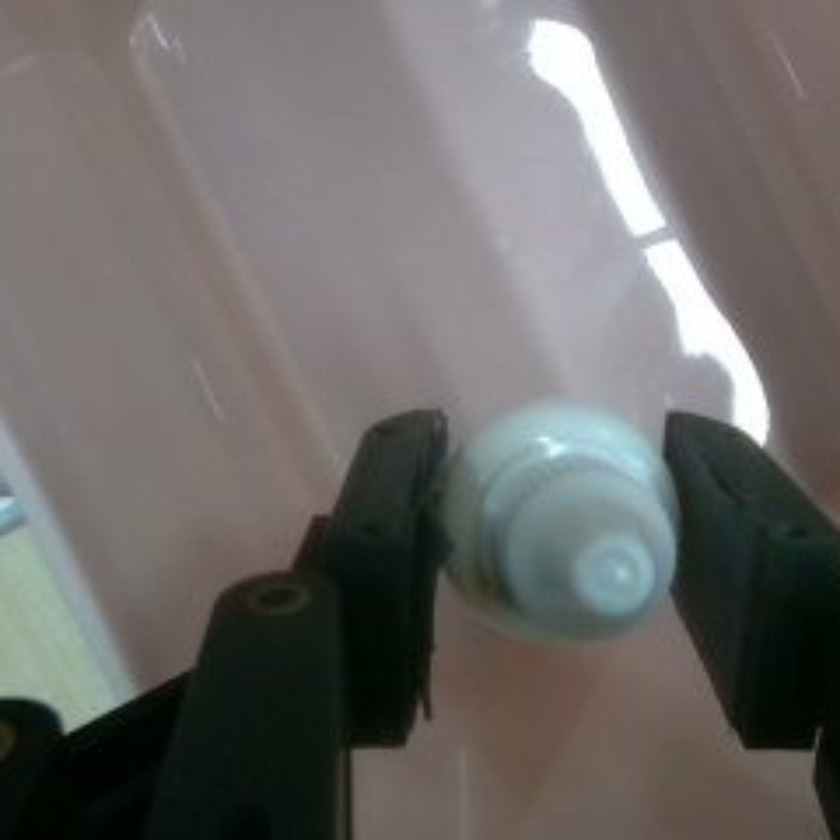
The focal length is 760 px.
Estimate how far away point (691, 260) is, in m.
0.21
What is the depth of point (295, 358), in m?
0.21
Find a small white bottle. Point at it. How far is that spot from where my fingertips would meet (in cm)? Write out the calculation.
Where the fingertips would meet: pixel (537, 479), depth ≈ 11.2 cm
Small white bottle: pixel (558, 512), depth ≈ 8.0 cm
Ahead = object depth − fingertip depth = 8.0 − 11.2 = -3.2 cm
Right of the fingertips ≈ 0.0 cm
Down from the fingertips ≈ 0.1 cm
Distance = √(ahead² + right² + down²) = √((-3.2)² + 0.0² + 0.1²) = 3.2 cm
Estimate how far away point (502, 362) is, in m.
0.21
